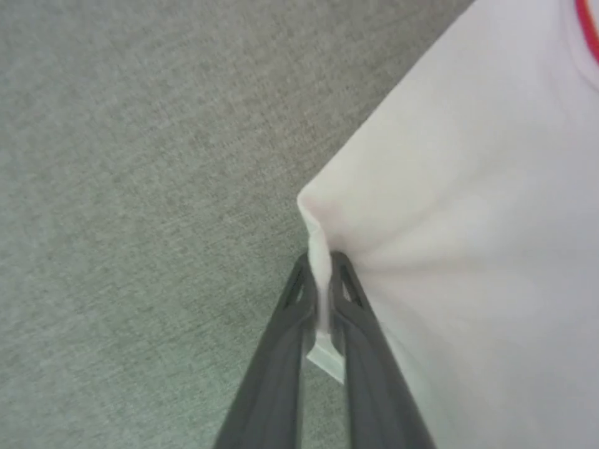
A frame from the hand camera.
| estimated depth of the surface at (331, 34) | 0.088 m |
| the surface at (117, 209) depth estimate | 0.099 m |
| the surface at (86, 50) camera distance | 0.098 m |
